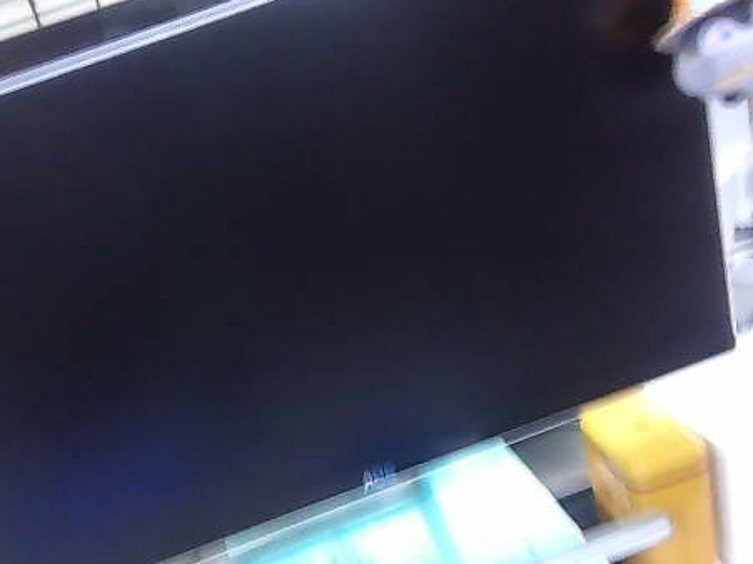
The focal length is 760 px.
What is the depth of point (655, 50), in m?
0.443
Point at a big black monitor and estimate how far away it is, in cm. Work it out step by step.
Position in the image: (249, 271)
Edge pixels: (201, 29), (360, 482)
Apparent span = √((360 - 201)² + (482 - 29)²) = 480 px
Physical span ≈ 30.3 cm
Depth = focal length × physical span / apparent span = 760 × 30.3 / 480 = 48.0 cm
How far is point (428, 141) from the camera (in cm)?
43.7
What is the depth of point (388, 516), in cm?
60.1
